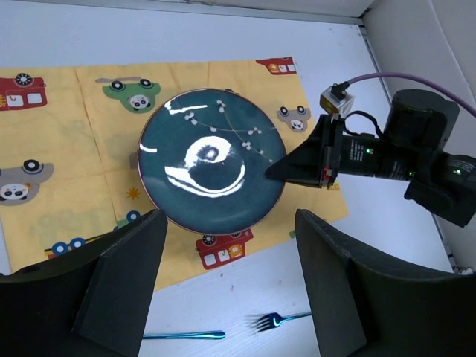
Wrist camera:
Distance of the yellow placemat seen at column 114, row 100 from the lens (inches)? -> Estimated at 18.1 in.
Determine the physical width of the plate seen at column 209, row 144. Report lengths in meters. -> It measures about 0.192 m.
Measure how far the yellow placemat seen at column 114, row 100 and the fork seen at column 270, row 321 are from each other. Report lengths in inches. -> I get 17.3 in.
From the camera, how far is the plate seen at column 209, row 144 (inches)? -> The depth is 17.0 in.
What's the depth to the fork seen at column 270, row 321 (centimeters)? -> The depth is 47.9 cm.
